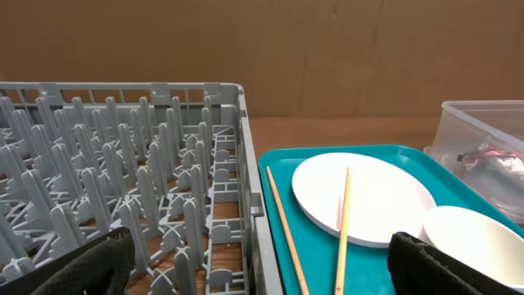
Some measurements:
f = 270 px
Vertical direction of the chopstick near column 299, row 273 from the white plate near column 391, row 201 in the frame: down
The direction the white plate near column 391, row 201 must move sideways to be horizontally centred in the image is left.
From the camera's view, the chopstick near column 299, row 273 is located, with respect to the hand, on the right.
